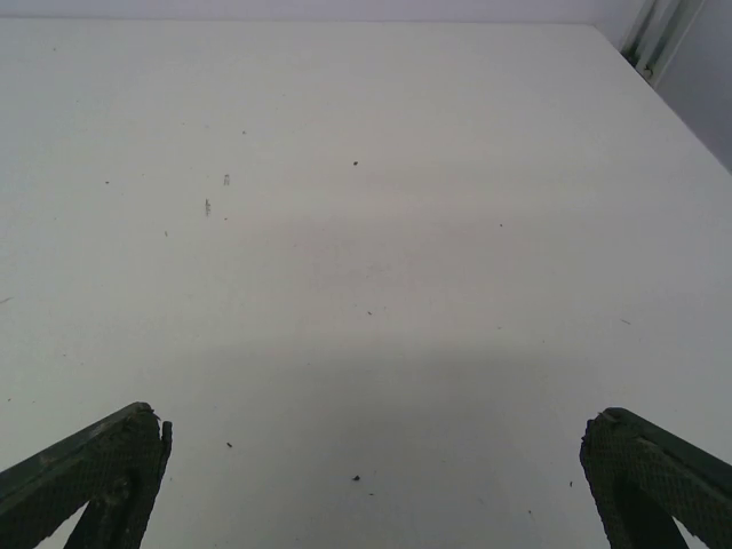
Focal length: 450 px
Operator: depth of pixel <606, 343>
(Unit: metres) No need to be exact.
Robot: Looks like 0.19 metres.
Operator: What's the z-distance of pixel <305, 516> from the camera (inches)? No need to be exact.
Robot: 6 inches, roughly.
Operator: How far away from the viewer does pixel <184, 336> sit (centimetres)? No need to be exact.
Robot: 18 centimetres or so.
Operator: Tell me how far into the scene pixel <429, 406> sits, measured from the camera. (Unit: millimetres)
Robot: Depth: 168 millimetres.
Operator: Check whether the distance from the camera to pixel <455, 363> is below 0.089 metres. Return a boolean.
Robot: False
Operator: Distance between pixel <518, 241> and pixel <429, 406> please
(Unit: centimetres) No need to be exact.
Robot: It's about 10 centimetres.
